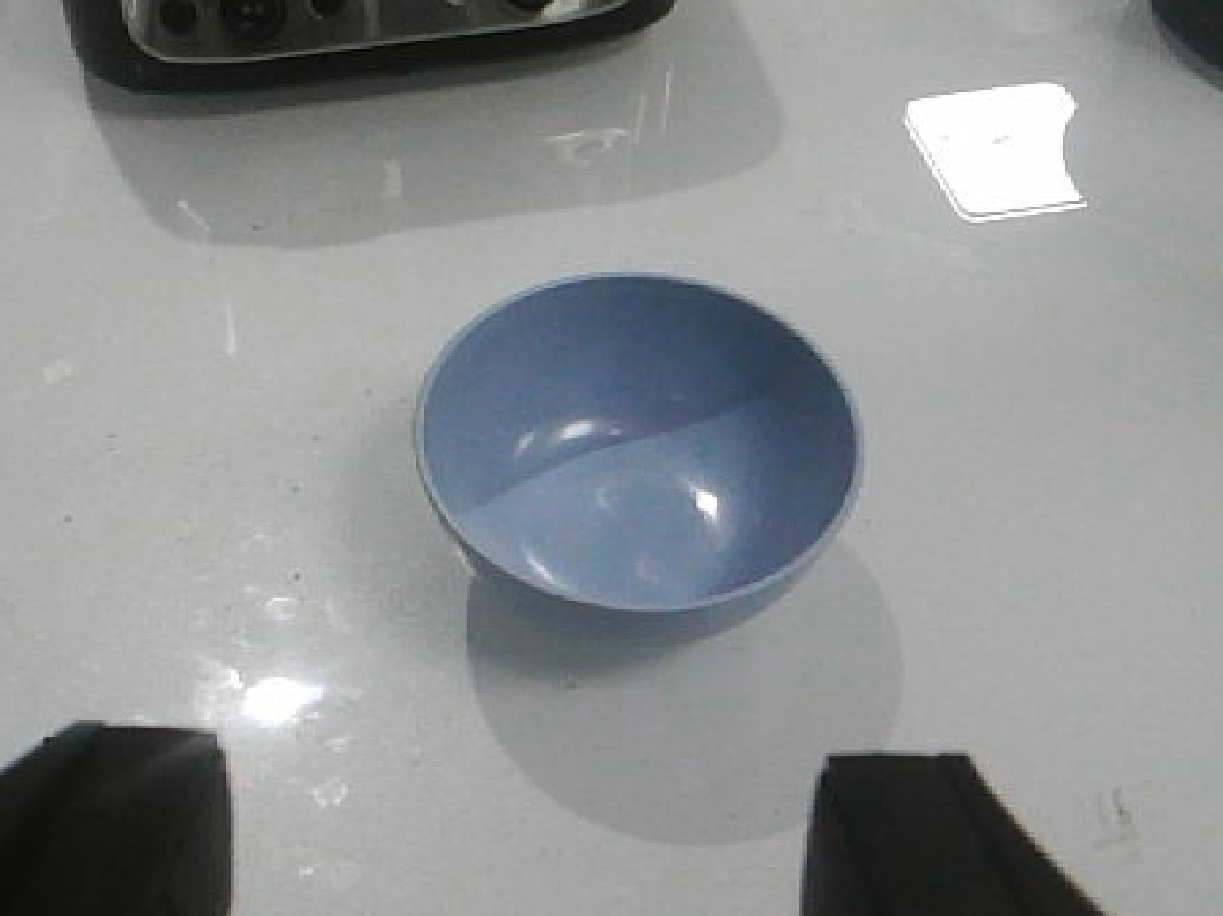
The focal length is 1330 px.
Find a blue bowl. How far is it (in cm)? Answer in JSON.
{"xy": [640, 449], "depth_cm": 45.8}
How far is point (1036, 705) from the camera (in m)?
0.404
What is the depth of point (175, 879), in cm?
9.5
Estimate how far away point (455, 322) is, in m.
0.506
